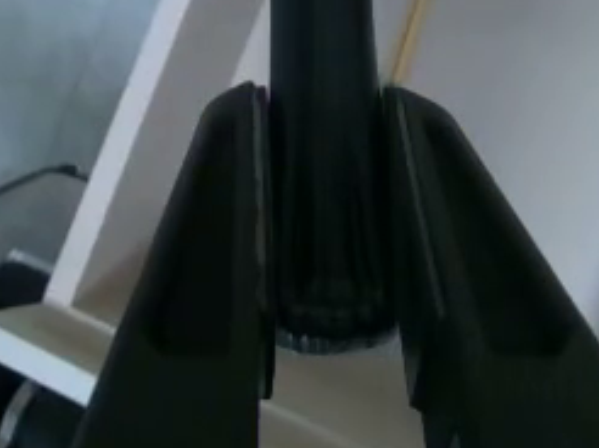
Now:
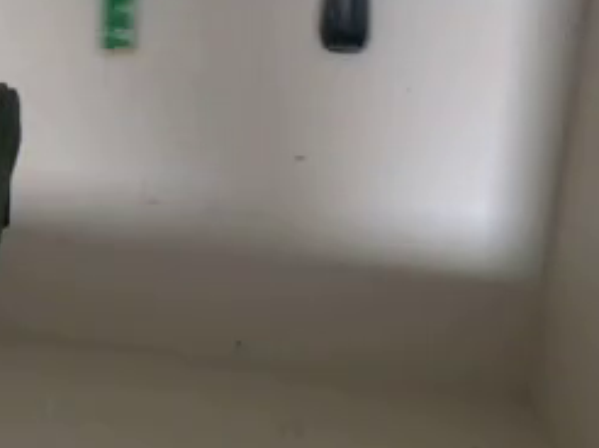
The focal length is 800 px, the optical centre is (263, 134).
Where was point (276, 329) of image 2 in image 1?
[406, 382]
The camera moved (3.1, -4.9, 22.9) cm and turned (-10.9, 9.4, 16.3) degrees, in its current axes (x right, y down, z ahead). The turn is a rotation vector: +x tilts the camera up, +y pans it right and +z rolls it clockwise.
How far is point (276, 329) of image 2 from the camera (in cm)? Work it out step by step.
Same point in image 1: (406, 382)
Lens distortion: small
With the camera's turn undone = (406, 382) rotated by (10.9, -9.4, -16.3) degrees = (311, 192)
Parallax in y = 192 − 329 = -137 px
Pixels from centre = 192 − 134 = 58 px
Depth = (focal length × move down − pixels from centre × move ahead) / parallax = (800 × (-4.9) − 58 × 22.9) / (-137) = (-3920 − 1328.2) / (-137) = -5248.2 / (-137) = 38.3 cm
